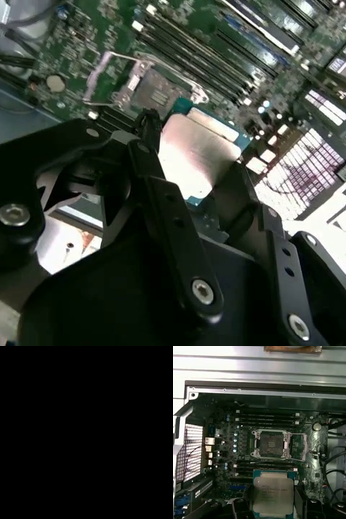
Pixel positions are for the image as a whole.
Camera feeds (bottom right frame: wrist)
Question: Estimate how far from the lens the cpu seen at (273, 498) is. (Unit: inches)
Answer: Roughly 5.9 in.

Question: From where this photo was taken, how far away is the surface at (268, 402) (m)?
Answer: The depth is 0.309 m.

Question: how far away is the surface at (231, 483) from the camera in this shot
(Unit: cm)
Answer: Around 36.8 cm.

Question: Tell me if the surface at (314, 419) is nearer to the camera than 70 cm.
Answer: Yes

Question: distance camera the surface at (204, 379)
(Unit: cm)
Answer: Somewhere near 40.3 cm.

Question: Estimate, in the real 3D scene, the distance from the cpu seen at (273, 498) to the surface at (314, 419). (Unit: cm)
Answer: The distance is about 26.8 cm.

